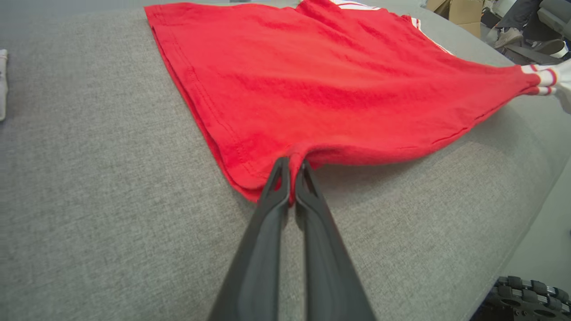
**How far away does the spot at 174,26 sit from the point where this was shot?**
240 mm.

**how far away is the spot at 88,168 from the red fabric at 312,89**
181 mm.

**Estimate depth: the spot at 157,240.**
123 mm.

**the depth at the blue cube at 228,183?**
Not in frame.

